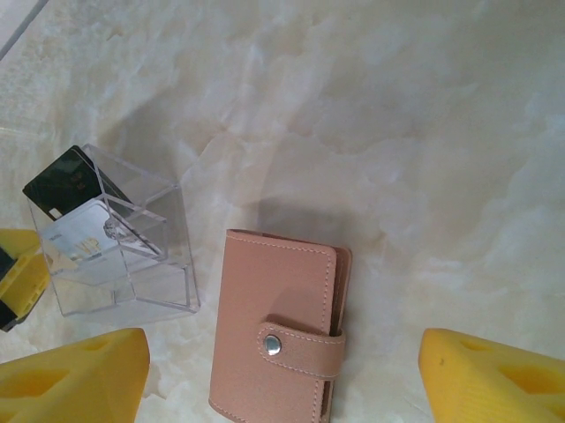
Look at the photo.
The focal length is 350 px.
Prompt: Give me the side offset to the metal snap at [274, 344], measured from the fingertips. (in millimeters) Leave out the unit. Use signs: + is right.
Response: -5

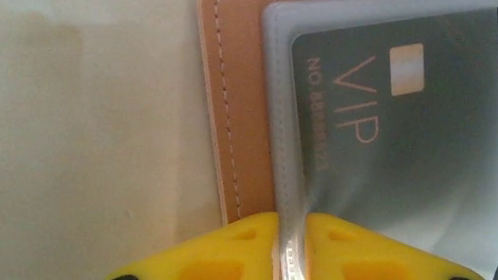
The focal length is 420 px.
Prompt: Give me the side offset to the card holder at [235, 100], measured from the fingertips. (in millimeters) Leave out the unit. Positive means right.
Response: -12

